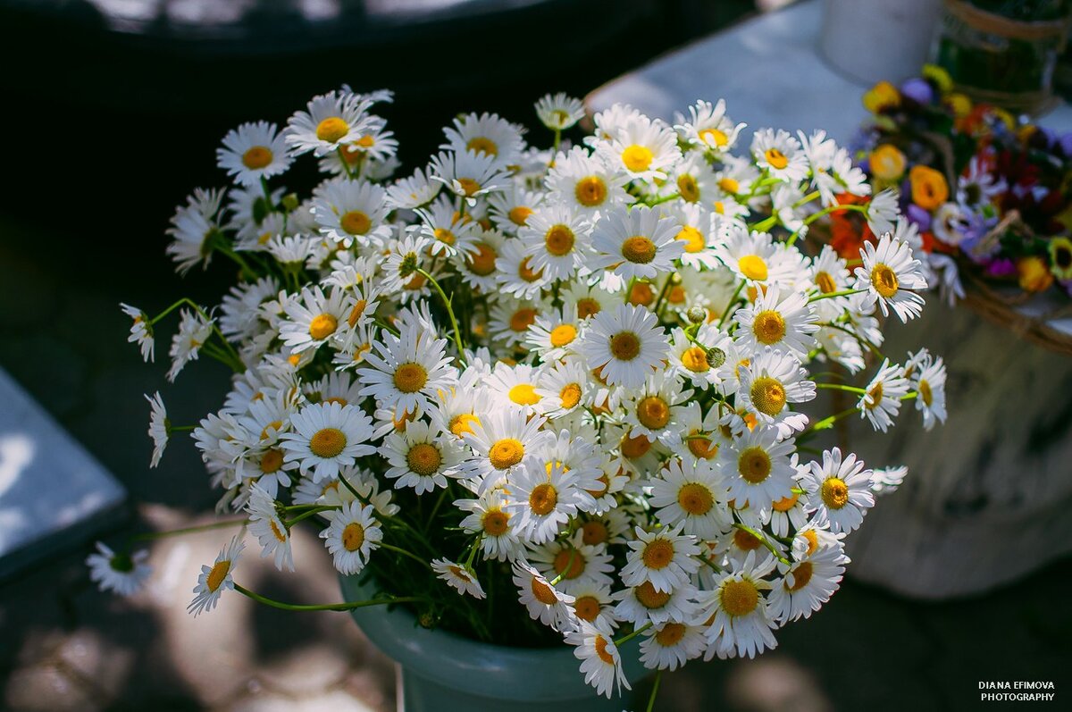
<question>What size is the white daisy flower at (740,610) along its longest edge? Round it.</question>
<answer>Approximately 5 centimetres</answer>
